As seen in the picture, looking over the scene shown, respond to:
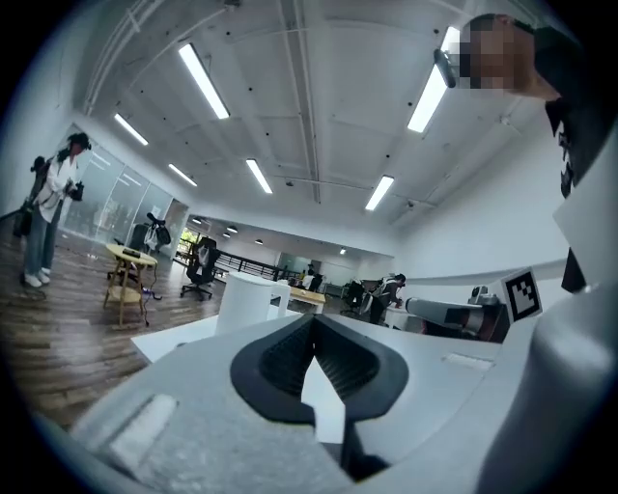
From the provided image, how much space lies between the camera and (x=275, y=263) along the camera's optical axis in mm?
5019

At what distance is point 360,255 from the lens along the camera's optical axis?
16.540ft

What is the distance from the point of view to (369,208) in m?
3.118

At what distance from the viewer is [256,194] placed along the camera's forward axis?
15.399 feet

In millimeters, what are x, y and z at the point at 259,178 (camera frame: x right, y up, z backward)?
(-1111, 1437, -2921)

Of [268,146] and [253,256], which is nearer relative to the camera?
[268,146]

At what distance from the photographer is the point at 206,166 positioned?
4.153m

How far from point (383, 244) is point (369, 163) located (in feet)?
8.220

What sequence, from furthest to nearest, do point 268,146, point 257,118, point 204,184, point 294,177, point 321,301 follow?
point 204,184 → point 294,177 → point 268,146 → point 257,118 → point 321,301

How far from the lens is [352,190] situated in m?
3.507

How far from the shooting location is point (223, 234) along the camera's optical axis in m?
5.295

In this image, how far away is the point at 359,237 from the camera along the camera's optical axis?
424.4cm

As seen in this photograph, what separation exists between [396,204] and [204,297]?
193.66 inches

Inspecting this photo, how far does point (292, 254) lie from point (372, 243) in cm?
267.7

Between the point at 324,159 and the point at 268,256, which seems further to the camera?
the point at 268,256

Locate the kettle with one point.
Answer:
(249,301)

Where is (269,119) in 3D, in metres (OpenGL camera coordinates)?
(-0.753, 2.341, -2.164)

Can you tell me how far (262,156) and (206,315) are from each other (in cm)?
355.9
